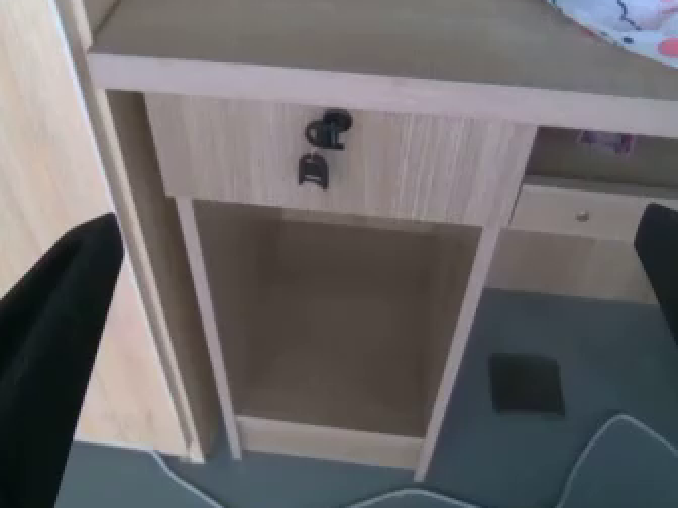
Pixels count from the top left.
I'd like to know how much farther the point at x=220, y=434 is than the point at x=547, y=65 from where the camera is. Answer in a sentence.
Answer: Behind the point at x=547, y=65, at a greater camera distance, sits the point at x=220, y=434, by 524 millimetres.
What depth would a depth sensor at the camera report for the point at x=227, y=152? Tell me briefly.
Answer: The point at x=227, y=152 is at a depth of 525 millimetres.
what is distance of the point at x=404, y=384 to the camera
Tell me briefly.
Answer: The depth of the point at x=404, y=384 is 933 millimetres.
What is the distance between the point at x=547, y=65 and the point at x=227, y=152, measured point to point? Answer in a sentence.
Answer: The direct distance between the point at x=547, y=65 and the point at x=227, y=152 works out to 243 millimetres.
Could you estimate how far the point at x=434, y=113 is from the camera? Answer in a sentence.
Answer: The point at x=434, y=113 appears at a camera distance of 465 millimetres.
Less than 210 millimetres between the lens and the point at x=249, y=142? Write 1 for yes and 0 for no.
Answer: 0
